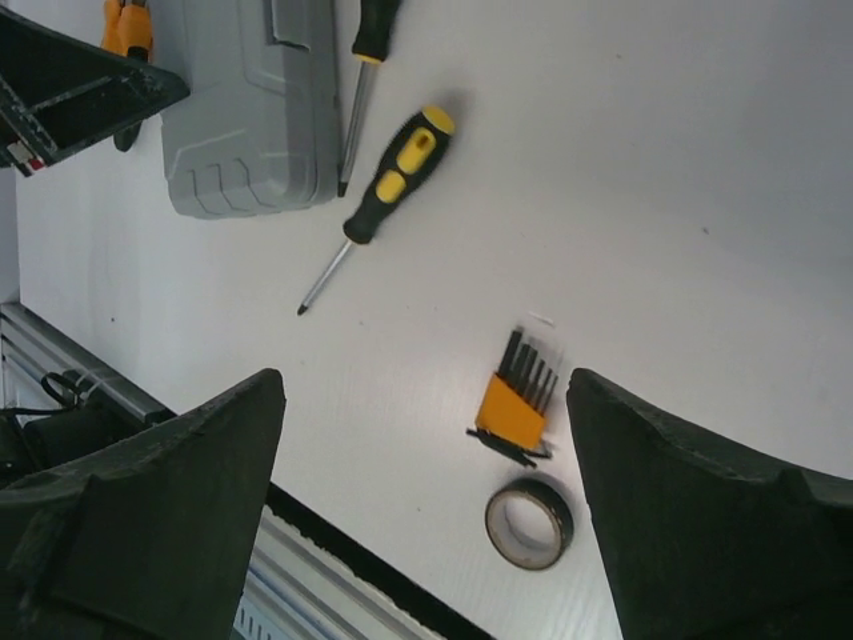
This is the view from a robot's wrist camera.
<question>Ignoring left-right and up-down, how far ahead of the fingers along the gripper's pointing direction is the screwdriver @ [419, 146]?
(A) 0.06 metres
(B) 0.21 metres
(C) 0.09 metres
(D) 0.14 metres</question>
<answer>D</answer>
<question>Still short of the grey case @ [253, 140] after the jaws advance 0.12 metres straight ahead?
(A) No
(B) Yes</question>
<answer>B</answer>
<question>Does the end effector have to travel left to line up with the grey case @ [253, 140]?
(A) Yes
(B) No</question>
<answer>A</answer>
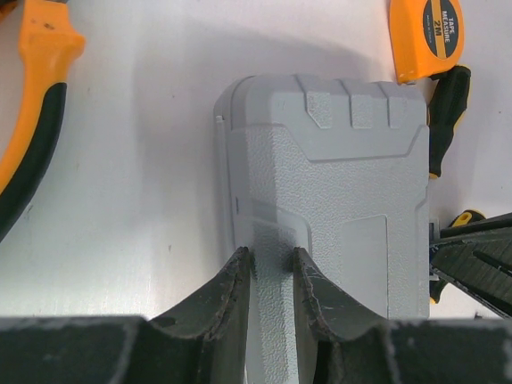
<question>Ignoring left-right and up-down, how far ahead of the fingers along the gripper's pointing direction is the pliers @ [50, 44]?
(A) 0.08 metres
(B) 0.04 metres
(C) 0.15 metres</question>
<answer>B</answer>
<question>Still short of the grey case @ [325, 156] after the jaws advance 0.09 metres straight ahead?
(A) No
(B) Yes</question>
<answer>A</answer>
<question>Does the end effector have to travel left to line up with the pliers @ [50, 44]?
(A) Yes
(B) No</question>
<answer>A</answer>
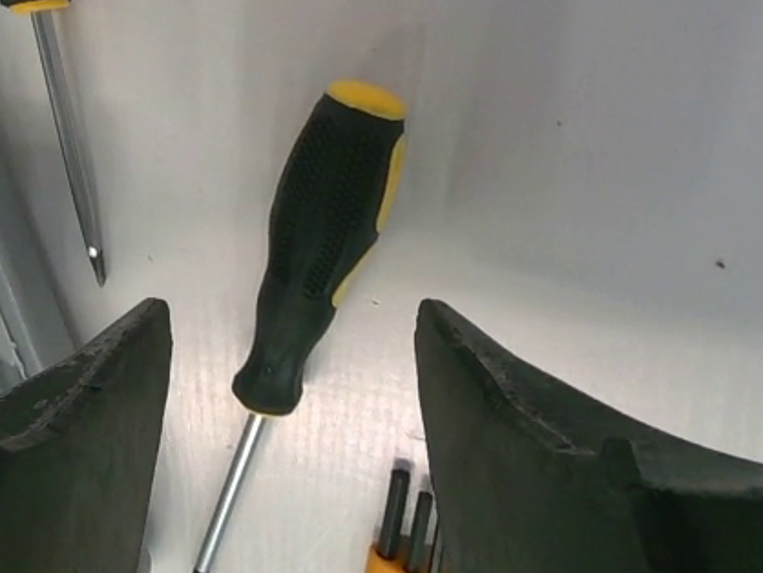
<question>Still short of the screwdriver @ [340, 177] after the jaws advance 0.01 metres straight ahead?
(A) No
(B) Yes</question>
<answer>B</answer>
<question>Does the end effector have to travel left to line up with the screwdriver @ [340, 177]?
(A) No
(B) Yes</question>
<answer>A</answer>
